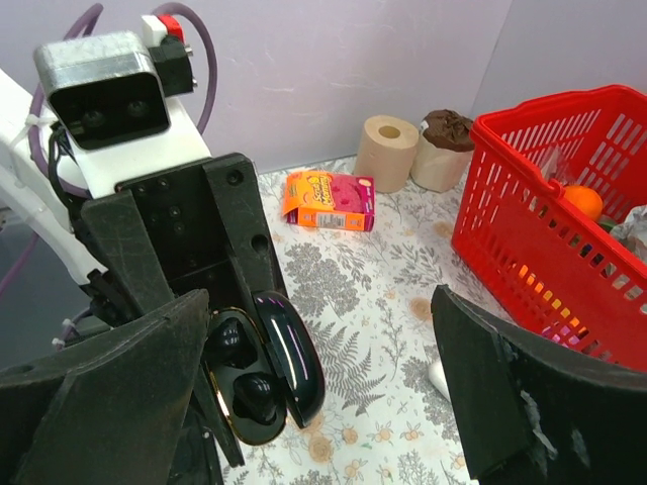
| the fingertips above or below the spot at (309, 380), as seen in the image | Above. |
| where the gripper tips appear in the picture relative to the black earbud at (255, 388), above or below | Above. |
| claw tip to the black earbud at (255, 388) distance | 0.040 metres. |
